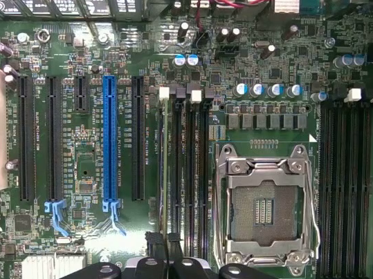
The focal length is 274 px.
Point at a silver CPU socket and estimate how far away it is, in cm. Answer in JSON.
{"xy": [264, 208], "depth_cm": 20.6}
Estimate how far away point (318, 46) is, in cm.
20.6
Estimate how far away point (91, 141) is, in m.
0.203
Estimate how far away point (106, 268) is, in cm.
9.9
